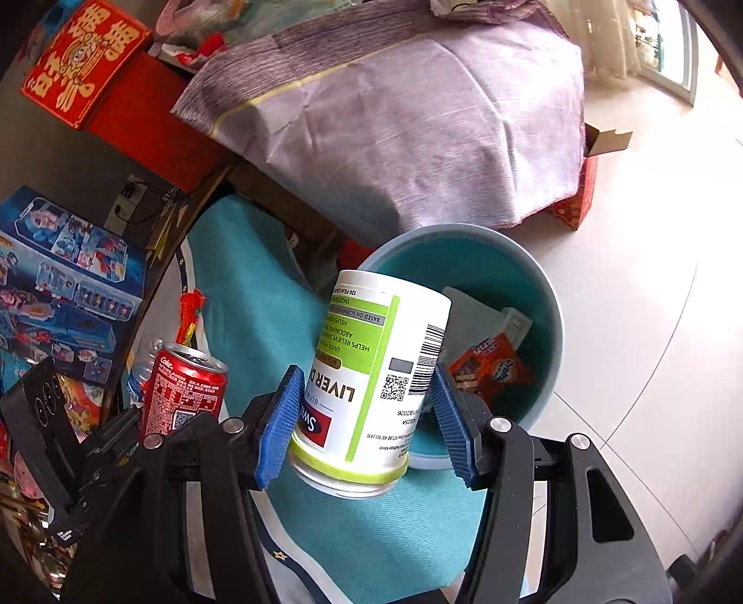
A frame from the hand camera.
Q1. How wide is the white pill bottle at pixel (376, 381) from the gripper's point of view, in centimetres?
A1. 4.4 centimetres

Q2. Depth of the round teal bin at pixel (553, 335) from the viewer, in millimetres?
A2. 194 millimetres

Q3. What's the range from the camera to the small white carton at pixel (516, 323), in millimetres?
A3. 285 millimetres

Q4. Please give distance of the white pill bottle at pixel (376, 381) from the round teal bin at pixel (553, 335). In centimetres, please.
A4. 17.6 centimetres

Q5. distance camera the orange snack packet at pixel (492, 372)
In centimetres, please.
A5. 26.3 centimetres

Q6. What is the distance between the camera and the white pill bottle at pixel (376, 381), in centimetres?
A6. 9.6 centimetres

